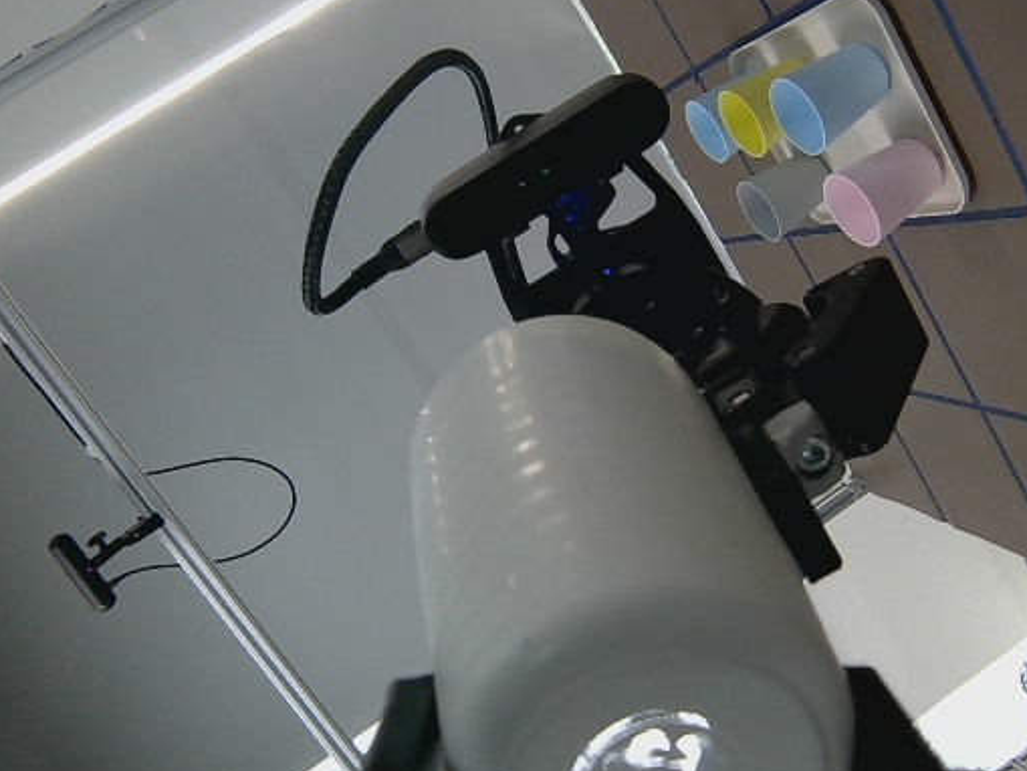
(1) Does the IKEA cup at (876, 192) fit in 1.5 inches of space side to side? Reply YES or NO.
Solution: NO
